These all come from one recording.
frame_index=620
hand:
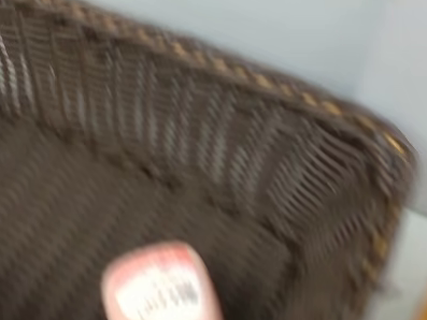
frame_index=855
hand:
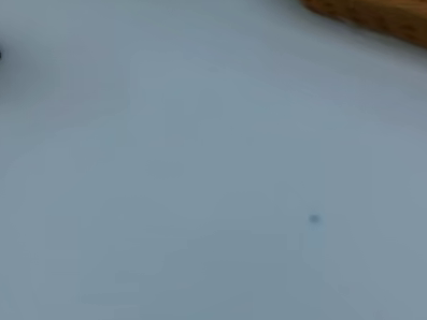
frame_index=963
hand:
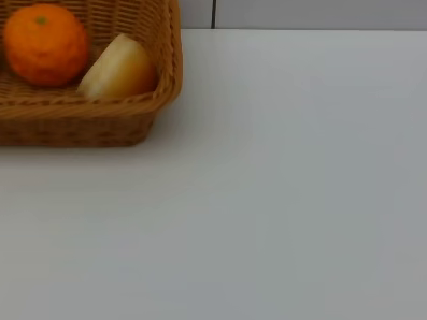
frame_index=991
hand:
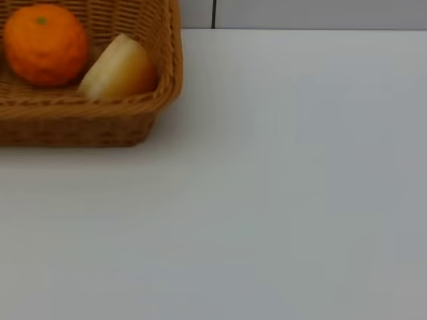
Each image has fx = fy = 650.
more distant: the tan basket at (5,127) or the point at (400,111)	the point at (400,111)
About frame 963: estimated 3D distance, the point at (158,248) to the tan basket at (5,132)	15.7 cm
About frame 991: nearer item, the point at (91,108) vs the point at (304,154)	the point at (91,108)
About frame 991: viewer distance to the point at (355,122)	59.0 cm
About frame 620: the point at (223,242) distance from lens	38.9 cm
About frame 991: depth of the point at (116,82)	50.8 cm
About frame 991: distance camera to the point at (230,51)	66.5 cm
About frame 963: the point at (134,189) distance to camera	51.5 cm
